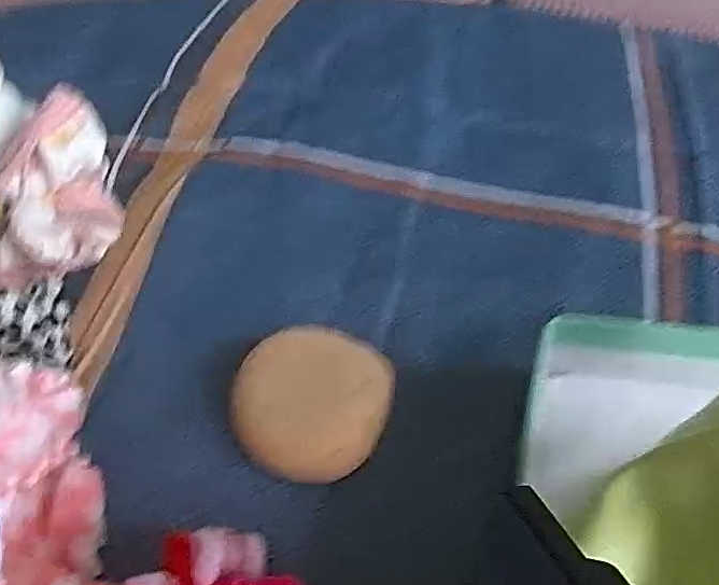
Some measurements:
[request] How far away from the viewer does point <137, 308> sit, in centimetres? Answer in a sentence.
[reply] From the lens, point <137, 308> is about 24.3 cm away.
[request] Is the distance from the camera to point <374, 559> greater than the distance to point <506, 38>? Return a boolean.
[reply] false
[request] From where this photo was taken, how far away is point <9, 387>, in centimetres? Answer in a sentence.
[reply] From the viewpoint of this photo, point <9, 387> is 15.6 cm away.
